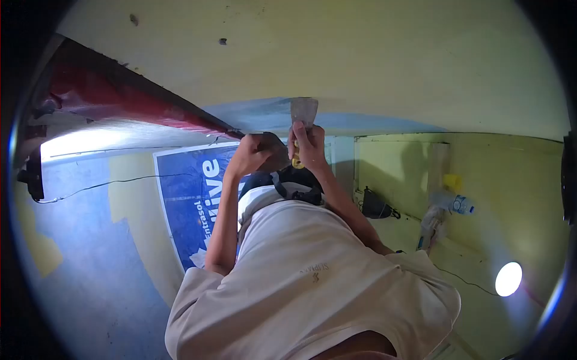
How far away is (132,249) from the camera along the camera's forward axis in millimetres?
1260

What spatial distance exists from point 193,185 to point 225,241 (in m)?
1.87

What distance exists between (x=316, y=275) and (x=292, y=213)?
18.1 cm

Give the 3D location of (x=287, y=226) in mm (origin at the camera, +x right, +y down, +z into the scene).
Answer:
(-14, 87, 328)

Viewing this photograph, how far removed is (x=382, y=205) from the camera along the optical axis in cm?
157.6

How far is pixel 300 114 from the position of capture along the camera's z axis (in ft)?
1.07

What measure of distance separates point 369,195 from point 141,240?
7.974ft

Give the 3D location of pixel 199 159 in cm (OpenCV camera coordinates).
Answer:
(-109.4, -22.6, 191.2)

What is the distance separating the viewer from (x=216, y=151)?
1.88m

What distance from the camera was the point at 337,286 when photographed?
0.19m

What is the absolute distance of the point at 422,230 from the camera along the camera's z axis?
912 mm

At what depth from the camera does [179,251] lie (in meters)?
2.14

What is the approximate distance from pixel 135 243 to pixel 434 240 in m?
2.59

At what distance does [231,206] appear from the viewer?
0.40 meters

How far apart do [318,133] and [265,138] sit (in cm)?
13.5

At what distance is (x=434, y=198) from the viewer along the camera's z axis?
85.6 cm

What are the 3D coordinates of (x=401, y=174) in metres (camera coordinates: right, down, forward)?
(0.828, -0.029, 1.273)
